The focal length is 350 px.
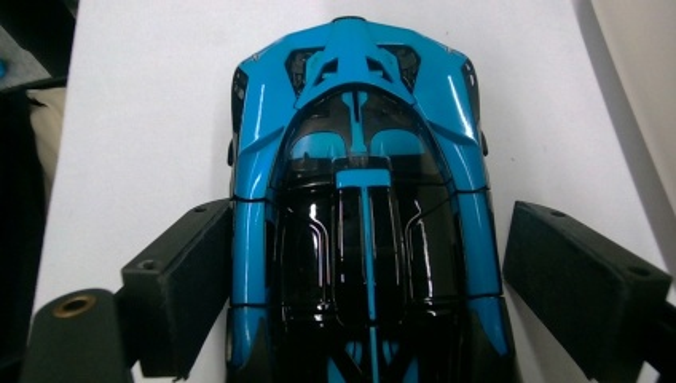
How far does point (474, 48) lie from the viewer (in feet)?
0.410

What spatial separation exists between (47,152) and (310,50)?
0.216 metres

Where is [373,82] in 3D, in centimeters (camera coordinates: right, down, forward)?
(0.8, -2.5, 8.1)

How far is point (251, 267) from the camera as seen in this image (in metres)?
0.070

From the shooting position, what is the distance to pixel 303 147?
0.077 metres

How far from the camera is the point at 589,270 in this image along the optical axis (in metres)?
0.063

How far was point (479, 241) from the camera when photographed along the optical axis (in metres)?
0.071

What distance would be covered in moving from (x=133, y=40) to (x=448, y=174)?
12.6 cm

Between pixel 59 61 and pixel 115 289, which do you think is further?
pixel 59 61

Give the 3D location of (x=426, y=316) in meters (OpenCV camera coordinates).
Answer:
(0.017, 0.024, 0.066)

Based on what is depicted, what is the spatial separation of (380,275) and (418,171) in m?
0.024

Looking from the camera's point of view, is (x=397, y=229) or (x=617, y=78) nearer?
(x=397, y=229)

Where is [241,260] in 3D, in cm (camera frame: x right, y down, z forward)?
(-2.0, 1.4, 7.1)

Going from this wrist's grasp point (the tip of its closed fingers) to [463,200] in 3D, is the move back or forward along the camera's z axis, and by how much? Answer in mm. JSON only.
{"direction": "back", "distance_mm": 39}

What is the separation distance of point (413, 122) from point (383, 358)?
0.050m

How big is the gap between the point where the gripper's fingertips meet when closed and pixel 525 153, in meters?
0.056

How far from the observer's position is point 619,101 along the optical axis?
0.385 ft

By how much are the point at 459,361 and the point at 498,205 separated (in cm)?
5.7

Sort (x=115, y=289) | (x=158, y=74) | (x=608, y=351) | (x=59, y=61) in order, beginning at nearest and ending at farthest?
(x=608, y=351), (x=115, y=289), (x=158, y=74), (x=59, y=61)

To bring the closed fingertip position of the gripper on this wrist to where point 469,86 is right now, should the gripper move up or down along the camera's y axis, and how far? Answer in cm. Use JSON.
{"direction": "up", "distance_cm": 3.3}

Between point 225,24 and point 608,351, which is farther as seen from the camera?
point 225,24

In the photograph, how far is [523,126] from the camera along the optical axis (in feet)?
0.379

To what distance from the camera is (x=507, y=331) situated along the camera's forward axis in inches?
2.62

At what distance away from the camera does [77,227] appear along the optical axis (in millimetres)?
109

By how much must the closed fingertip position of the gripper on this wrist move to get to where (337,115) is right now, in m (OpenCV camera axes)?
(-0.009, -0.024, -0.033)

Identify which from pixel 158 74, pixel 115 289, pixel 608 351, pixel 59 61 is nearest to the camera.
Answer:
pixel 608 351

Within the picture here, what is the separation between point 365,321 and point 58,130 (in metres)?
0.255
